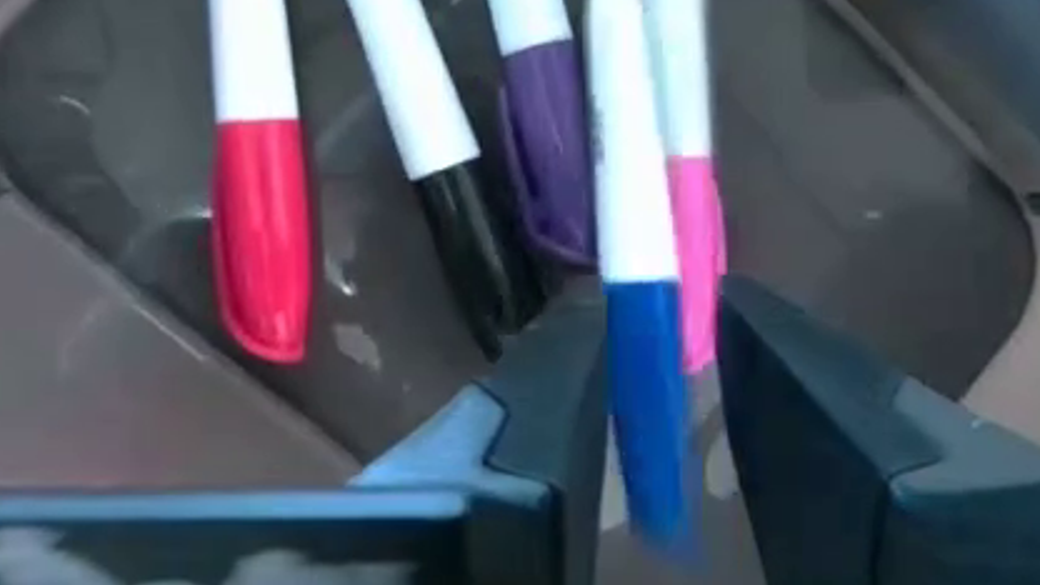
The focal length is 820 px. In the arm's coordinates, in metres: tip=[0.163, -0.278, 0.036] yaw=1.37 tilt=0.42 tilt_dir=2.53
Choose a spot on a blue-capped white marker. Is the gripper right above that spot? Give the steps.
Blue-capped white marker: at (633, 238)
Going straight down, the gripper lands at: (673, 316)
Error right in the image: about -0.005 m
Error up in the image: about 0.010 m
Image right, in the arm's axes = (cos(yaw), sin(yaw)) = (cos(1.37), sin(1.37)) = (0.199, 0.980)
Image up, in the arm's axes = (-sin(yaw), cos(yaw)) = (-0.980, 0.199)
Move = error right * image right + error up * image up = -0.005 * (0.199, 0.980) + 0.010 * (-0.980, 0.199) = (-0.011, -0.003) m
Target = tip + move = (0.163, -0.278) + (-0.011, -0.003) = (0.152, -0.281) m
Length of the move = sqrt((-0.011)^2 + (-0.003)^2) = 0.011 m
Lined up (within 0.02 m)? 0.011 < 0.02, so yes
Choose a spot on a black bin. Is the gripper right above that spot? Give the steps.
Black bin: at (106, 63)
Going straight down, the gripper lands at: (673, 316)
Error right in the image: about -0.088 m
Error up in the image: about 0.038 m
Image right, in the arm's axes = (cos(yaw), sin(yaw)) = (cos(1.37), sin(1.37)) = (0.199, 0.980)
Image up, in the arm's axes = (-sin(yaw), cos(yaw)) = (-0.980, 0.199)
Move = error right * image right + error up * image up = -0.088 * (0.199, 0.980) + 0.038 * (-0.980, 0.199) = (-0.055, -0.079) m
Target = tip + move = (0.163, -0.278) + (-0.055, -0.079) = (0.108, -0.357) m
Length of the move = sqrt((-0.055)^2 + (-0.079)^2) = 0.096 m
Lined up (within 0.02 m)? 0.096 >= 0.02, so no
